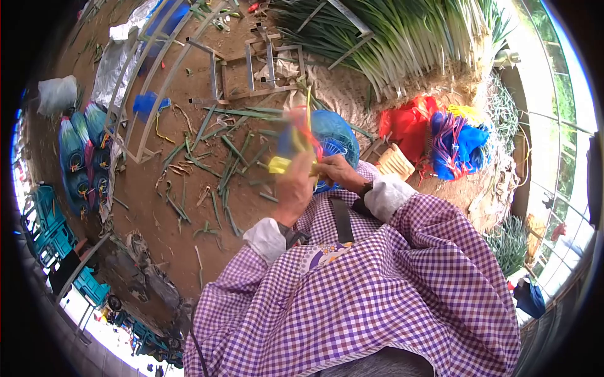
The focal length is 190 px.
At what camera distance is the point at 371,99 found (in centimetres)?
116.8

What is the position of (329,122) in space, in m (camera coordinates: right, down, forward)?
(0.069, -0.191, 0.600)

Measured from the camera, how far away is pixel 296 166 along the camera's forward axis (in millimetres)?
428

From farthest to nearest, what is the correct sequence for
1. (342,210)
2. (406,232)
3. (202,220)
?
(202,220)
(342,210)
(406,232)

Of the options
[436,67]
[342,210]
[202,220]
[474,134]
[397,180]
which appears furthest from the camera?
[202,220]

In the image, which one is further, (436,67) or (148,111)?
(148,111)

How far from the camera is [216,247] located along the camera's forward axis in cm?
160.2

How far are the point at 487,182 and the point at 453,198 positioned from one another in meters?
0.61

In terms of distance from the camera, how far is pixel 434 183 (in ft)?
4.93

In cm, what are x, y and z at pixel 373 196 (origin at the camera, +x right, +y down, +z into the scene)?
(14.2, 3.1, 40.0)

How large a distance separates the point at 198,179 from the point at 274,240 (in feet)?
4.27

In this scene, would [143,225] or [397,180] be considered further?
[143,225]

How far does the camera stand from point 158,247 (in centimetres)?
168.4

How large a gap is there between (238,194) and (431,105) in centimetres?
164.0

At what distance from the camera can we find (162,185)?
1379mm

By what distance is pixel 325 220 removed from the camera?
445mm

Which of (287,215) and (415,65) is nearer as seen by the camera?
(287,215)

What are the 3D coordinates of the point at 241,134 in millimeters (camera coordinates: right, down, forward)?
(-459, -331, 1263)

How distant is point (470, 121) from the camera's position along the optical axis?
37.77 inches

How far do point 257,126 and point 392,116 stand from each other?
934mm

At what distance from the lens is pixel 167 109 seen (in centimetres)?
114.0

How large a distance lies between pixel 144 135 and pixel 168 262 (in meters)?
1.70

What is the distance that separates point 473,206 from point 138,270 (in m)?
3.91
